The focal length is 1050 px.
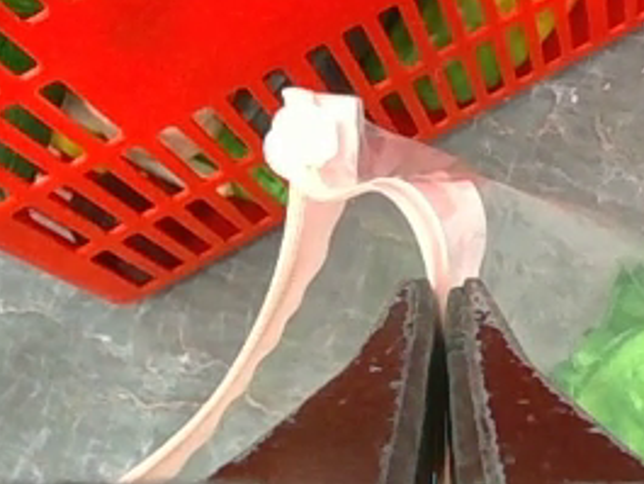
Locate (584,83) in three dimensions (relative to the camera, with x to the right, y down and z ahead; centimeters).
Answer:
(12.0, -7.2, 46.6)

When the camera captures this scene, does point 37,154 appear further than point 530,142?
No

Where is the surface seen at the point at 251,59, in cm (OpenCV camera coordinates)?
(-2.4, -6.5, 37.4)

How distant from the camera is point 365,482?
0.261ft

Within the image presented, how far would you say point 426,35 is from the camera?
15.73 inches

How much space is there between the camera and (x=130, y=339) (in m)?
0.489

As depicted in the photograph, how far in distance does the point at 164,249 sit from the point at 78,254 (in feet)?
0.150

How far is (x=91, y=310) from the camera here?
50.5 centimetres

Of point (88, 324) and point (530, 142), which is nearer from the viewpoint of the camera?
point (530, 142)

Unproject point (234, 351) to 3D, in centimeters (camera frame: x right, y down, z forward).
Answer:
(-3.6, 4.7, 46.7)

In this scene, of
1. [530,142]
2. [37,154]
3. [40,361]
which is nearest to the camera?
[37,154]

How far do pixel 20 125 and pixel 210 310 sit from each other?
14.7 cm

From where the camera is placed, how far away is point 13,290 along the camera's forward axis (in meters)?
0.526

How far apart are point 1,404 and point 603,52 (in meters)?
0.317

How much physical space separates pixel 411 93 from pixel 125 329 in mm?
173

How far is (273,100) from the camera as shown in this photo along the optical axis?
0.400 m

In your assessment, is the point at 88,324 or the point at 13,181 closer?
the point at 13,181

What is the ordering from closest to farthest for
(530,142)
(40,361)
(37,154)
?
(37,154) < (530,142) < (40,361)

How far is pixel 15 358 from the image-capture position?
507 mm

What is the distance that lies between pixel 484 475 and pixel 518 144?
39.5 cm

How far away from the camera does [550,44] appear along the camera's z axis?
1.475 ft

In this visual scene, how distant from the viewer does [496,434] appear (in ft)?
0.295

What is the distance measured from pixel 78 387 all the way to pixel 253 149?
0.144 metres
